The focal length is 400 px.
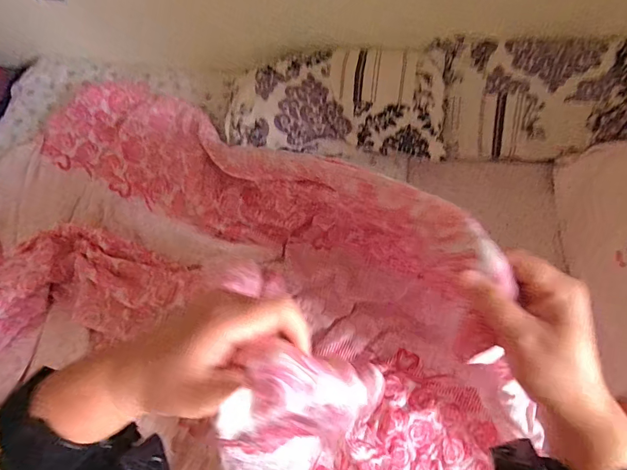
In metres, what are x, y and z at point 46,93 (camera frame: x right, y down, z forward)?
(-0.794, -0.424, 1.253)

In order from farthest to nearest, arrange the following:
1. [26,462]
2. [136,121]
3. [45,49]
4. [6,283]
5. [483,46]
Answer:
[45,49]
[136,121]
[483,46]
[6,283]
[26,462]

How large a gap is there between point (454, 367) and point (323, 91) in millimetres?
712

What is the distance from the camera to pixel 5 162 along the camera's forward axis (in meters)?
1.117

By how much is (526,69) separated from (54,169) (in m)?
1.195

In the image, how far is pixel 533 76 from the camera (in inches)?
36.91

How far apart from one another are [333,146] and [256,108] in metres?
0.221

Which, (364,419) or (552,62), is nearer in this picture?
(364,419)

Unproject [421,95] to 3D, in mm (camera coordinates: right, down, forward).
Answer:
(264, -343, 974)

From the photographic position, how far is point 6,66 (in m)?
1.365

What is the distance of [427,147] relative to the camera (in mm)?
993

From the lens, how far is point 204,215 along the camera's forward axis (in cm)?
102.2

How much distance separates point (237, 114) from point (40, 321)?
64.5 cm

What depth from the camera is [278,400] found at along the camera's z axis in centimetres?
21.7

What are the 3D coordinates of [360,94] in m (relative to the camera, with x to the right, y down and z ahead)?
(0.119, -0.349, 0.996)

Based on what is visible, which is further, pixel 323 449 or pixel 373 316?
pixel 373 316

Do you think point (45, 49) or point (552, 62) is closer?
point (552, 62)

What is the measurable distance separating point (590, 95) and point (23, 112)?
152.6 centimetres

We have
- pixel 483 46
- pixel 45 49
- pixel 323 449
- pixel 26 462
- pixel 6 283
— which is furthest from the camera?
pixel 45 49

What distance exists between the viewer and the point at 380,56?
1011mm

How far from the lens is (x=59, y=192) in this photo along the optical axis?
104.6cm

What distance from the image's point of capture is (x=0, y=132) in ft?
3.995

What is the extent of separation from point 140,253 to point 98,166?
1.027ft
